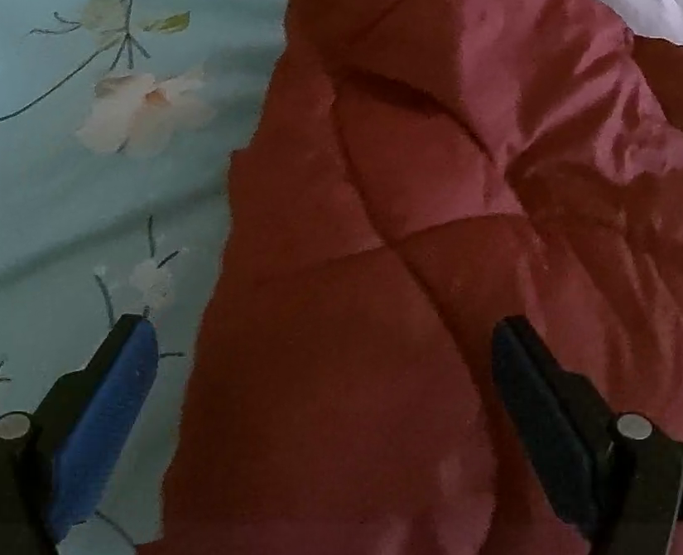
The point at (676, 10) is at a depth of 0.298 metres.
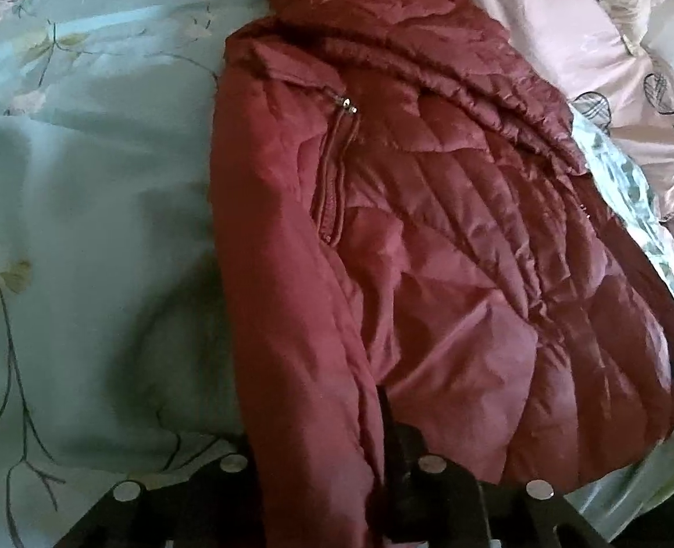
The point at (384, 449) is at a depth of 0.088 metres.
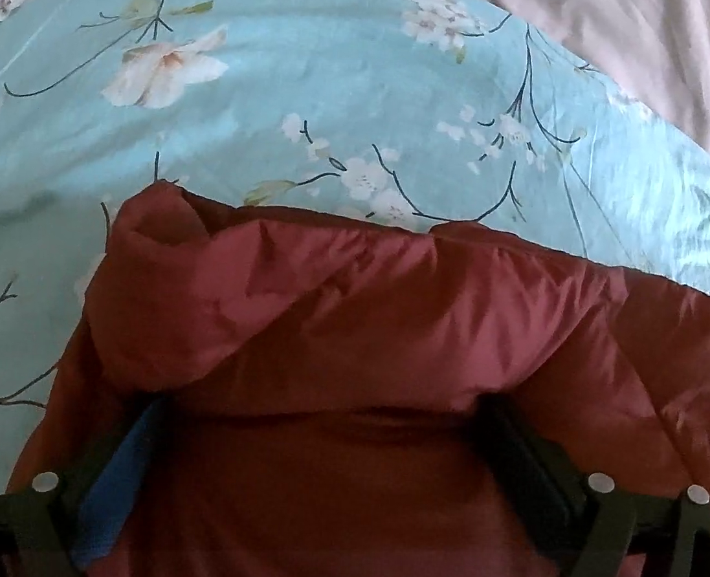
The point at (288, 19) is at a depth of 0.209 metres.
